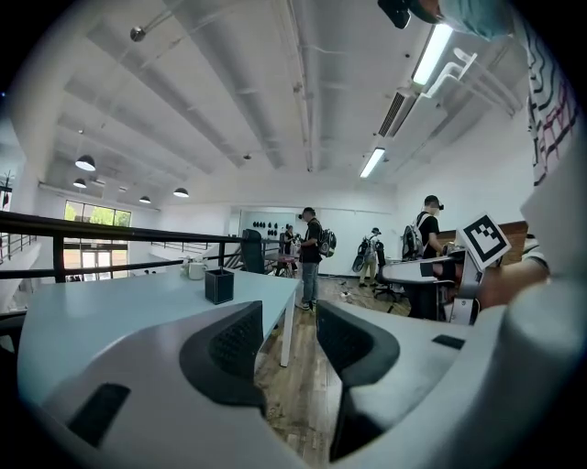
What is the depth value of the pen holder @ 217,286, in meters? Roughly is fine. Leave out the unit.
0.5
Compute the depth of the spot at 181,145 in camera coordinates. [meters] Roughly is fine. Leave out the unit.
3.4
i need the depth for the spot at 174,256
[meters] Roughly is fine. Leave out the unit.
5.3
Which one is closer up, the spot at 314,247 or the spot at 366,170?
spot at 314,247
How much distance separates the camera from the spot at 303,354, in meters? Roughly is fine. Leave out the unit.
1.1
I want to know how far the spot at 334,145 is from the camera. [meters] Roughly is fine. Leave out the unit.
3.3
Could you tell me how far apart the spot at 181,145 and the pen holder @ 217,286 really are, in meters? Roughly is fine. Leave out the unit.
5.5
